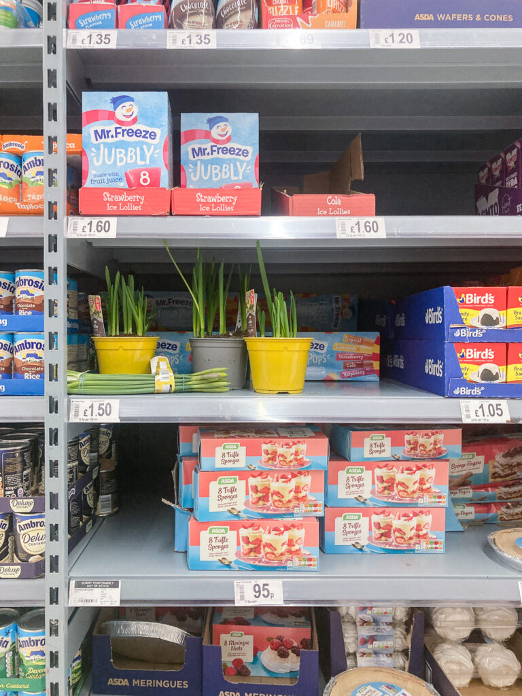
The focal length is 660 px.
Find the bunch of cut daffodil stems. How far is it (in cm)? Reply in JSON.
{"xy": [145, 383], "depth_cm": 104.2}
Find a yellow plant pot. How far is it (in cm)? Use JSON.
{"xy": [124, 353], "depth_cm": 108.1}
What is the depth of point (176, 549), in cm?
107.8
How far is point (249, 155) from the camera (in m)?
1.063
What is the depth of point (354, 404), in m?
1.013
